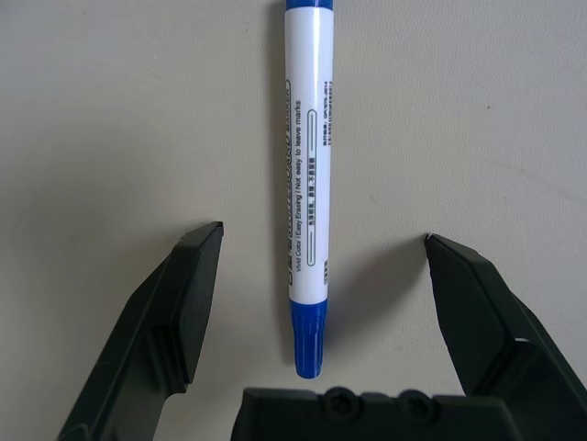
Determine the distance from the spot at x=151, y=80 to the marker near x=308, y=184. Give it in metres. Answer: 0.067 meters
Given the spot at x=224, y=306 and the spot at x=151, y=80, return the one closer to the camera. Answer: The spot at x=151, y=80
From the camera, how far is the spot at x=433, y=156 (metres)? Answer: 0.125 meters
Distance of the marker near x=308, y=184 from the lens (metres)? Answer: 0.117 meters
